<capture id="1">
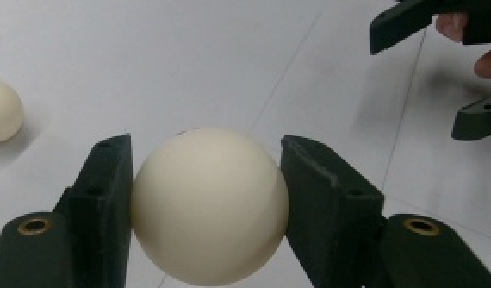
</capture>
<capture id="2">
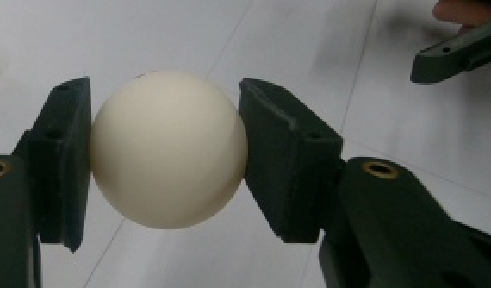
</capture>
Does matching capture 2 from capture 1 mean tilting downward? yes
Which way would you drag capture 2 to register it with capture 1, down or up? down
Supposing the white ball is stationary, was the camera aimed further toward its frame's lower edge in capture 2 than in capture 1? yes
